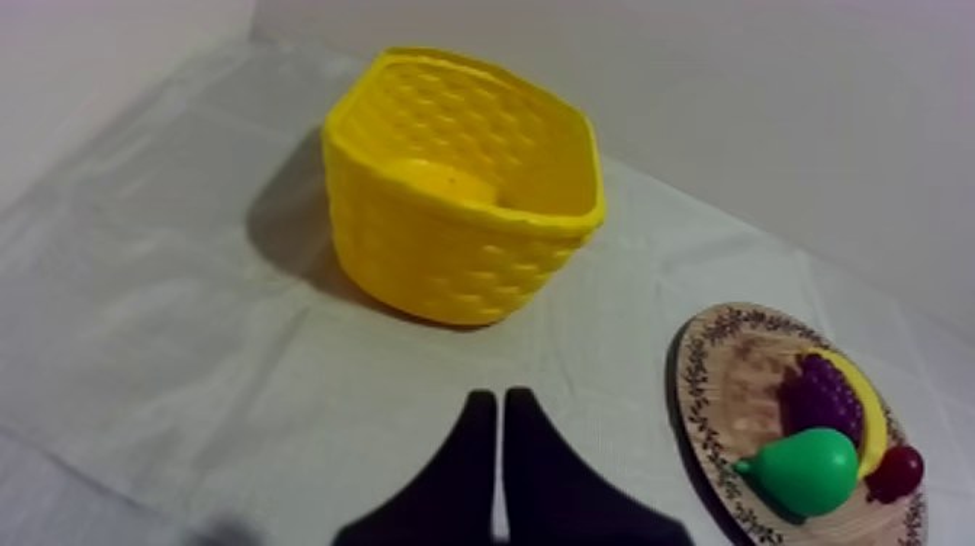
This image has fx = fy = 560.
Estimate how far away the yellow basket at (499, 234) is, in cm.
34.8
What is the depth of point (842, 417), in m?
0.390
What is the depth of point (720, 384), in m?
0.427
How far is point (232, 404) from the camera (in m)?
0.298
